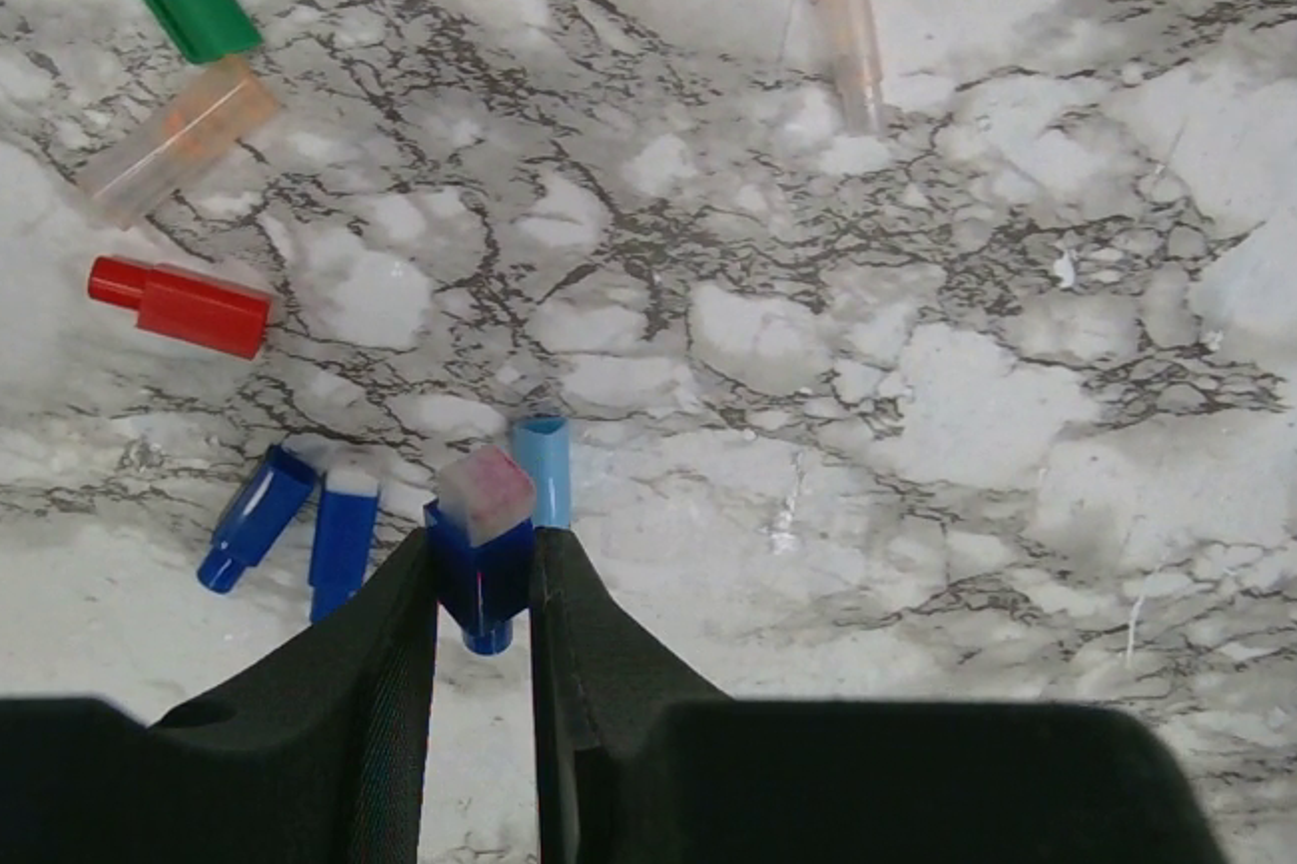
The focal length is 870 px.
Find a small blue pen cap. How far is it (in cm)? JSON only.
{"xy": [348, 513], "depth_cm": 19.0}
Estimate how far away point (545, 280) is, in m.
0.194
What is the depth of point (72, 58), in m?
0.163
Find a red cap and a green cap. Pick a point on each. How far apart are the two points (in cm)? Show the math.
Red cap: at (206, 310), depth ≈ 17.0 cm
Green cap: at (194, 10), depth ≈ 15.5 cm
Gap across the image ≈ 5.2 cm
Depth gap = 17.0 - 15.5 = 1.5 cm
Distance = sqrt(gap across the image^2 + depth gap^2) = sqrt(5.2^2 + 1.5^2) = 5.4 cm
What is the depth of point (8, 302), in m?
0.174
